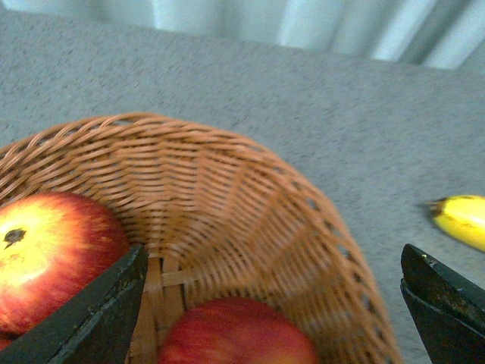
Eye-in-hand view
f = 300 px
[request] Compared with the spot now at the image centre, does the banana at (458,215) slip out of the picture earlier or later when the camera turns left?
[reply] Earlier.
[request] Suppose a robot must pull the banana at (458,215), not push it, so it lines up with the image centre. Which side of the banana at (458,215) should the gripper hold, right or left?
[reply] Left.
